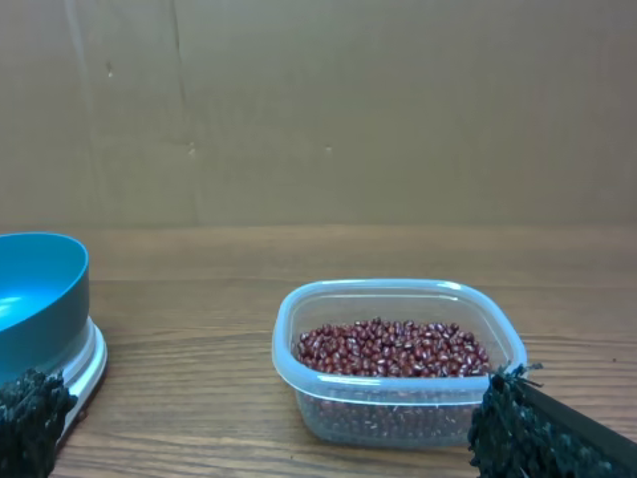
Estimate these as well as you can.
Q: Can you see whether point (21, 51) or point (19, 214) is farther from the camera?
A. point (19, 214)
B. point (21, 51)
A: A
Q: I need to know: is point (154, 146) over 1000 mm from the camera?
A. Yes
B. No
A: B
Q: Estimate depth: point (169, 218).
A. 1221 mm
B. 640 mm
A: B
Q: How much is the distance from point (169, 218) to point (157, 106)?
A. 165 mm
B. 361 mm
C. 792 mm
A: A
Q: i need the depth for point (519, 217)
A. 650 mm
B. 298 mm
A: A
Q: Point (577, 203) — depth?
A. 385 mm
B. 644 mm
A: B
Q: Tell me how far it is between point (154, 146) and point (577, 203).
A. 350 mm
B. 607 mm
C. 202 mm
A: B
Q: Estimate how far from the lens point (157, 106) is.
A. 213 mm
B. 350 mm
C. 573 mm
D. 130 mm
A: C
